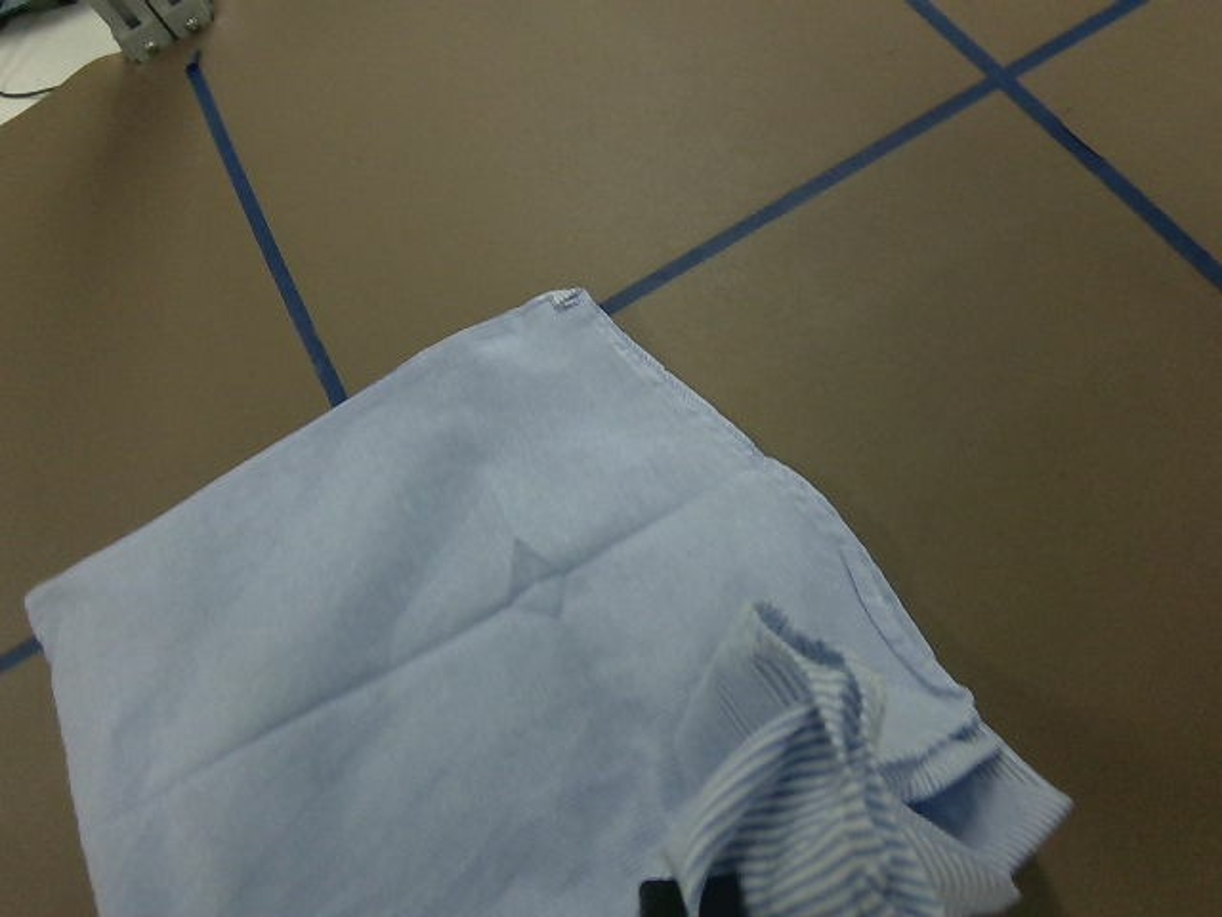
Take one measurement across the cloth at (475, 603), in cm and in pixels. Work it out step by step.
True size ≈ 43.6 cm
Edge pixels: (29, 608), (898, 600)
Size in the image = √((898 − 29)² + (608 − 600)²) = 869 px
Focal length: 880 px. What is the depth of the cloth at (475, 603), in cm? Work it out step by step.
Distance from the camera = focal length × true size / size in the image = 880 × 43.6 / 869 = 44.2 cm
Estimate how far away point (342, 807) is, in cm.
38.6
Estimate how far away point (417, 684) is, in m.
0.401
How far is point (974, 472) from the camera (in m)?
0.390
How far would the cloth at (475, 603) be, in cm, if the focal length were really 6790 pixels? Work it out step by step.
Distance from the camera = focal length × true size / size in the image = 6790 × 43.6 / 869 = 340.7 cm
